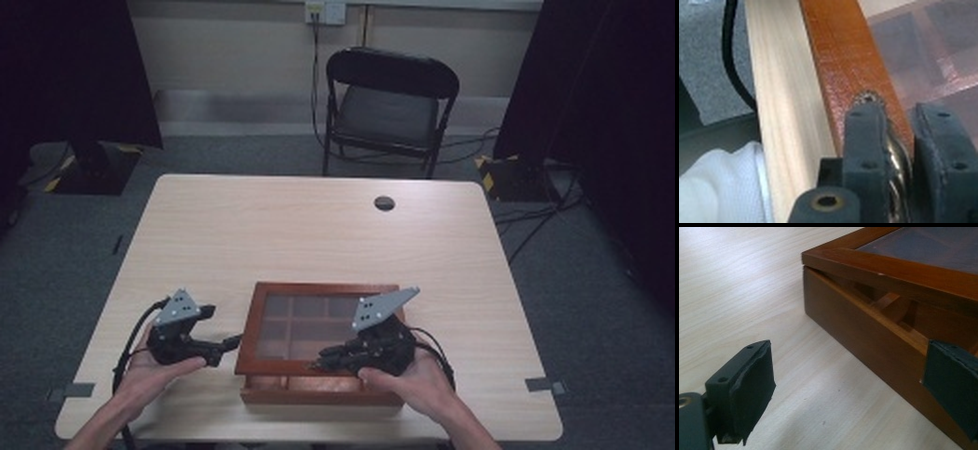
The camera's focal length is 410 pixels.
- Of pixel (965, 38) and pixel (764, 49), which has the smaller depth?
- pixel (965, 38)
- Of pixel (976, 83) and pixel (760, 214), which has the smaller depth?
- pixel (976, 83)
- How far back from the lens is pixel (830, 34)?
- ~170 mm
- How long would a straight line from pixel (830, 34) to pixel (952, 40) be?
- ~55 mm
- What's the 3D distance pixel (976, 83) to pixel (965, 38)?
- ~25 mm
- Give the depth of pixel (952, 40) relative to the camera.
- ~178 mm
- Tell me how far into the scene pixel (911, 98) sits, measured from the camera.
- ~160 mm
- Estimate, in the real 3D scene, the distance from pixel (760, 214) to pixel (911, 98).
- ~220 mm
